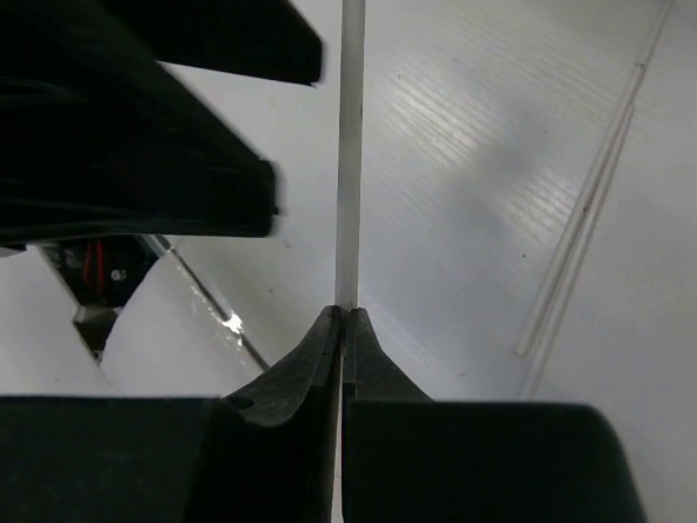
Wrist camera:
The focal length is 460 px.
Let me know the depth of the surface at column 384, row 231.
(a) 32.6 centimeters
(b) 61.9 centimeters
(a) 32.6 centimeters
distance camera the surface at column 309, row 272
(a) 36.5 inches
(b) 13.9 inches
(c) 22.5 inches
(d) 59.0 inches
(b) 13.9 inches
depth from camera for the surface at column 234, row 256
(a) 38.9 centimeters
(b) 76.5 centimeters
(a) 38.9 centimeters
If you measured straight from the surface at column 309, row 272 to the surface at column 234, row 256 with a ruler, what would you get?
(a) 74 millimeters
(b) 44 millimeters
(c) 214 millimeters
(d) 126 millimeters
(a) 74 millimeters
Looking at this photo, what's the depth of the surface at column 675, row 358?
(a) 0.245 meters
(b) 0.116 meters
(a) 0.245 meters
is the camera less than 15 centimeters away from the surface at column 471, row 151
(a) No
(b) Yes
(a) No
